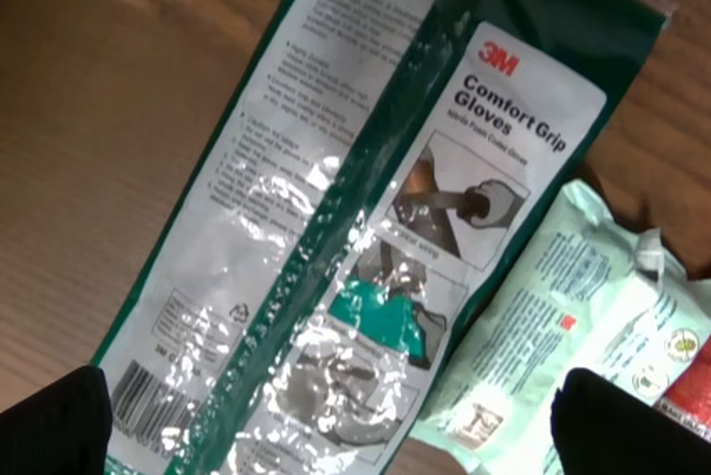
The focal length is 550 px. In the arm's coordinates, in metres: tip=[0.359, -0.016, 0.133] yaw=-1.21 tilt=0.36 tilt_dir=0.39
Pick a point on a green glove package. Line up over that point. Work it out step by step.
Green glove package: at (448, 59)
Spot straight below the gripper: (328, 257)
Error right in the image ≈ 0.045 m
Error up in the image ≈ 0.078 m
Image right, in the arm's axes = (cos(yaw), sin(yaw)) = (cos(-1.21), sin(-1.21)) = (0.353, -0.936)
Image up, in the arm's axes = (-sin(yaw), cos(yaw)) = (0.936, 0.353)
Move = error right × image right + error up × image up = 0.045 × (0.353, -0.936) + 0.078 × (0.936, 0.353) = (0.089, -0.015) m
Goal = tip + move = (0.359, -0.016) + (0.089, -0.015) = (0.448, -0.031) m
Distance to move = √(0.089² + (-0.015)²) = 0.090 m
Lined up already (within 0.02 m)? 0.090 ≥ 0.02, so no
